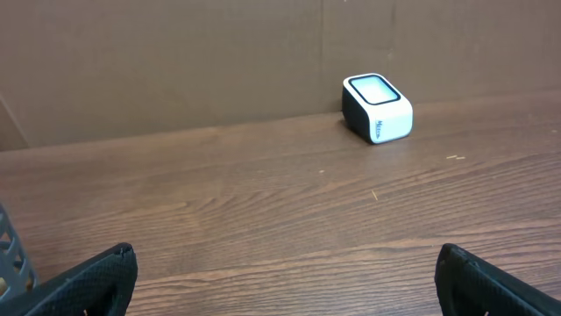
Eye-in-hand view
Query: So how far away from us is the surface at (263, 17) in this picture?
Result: Roughly 538mm from the viewpoint.
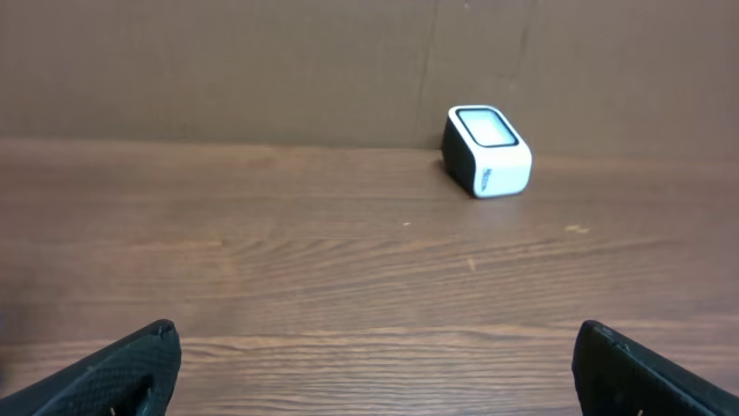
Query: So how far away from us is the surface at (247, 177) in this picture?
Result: Roughly 506mm from the viewpoint.
